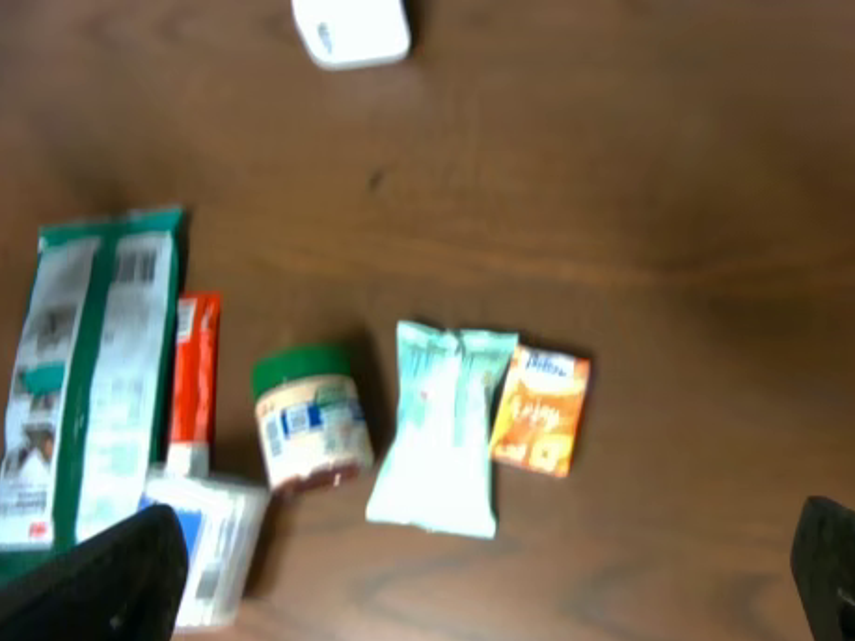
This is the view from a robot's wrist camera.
[request] Quick check: width of the jar?
[reply] About 2.5 in.
[request] Which is closer to the camera if you compare the jar and the green pack at x=84, y=412?
[reply] Going with the jar.
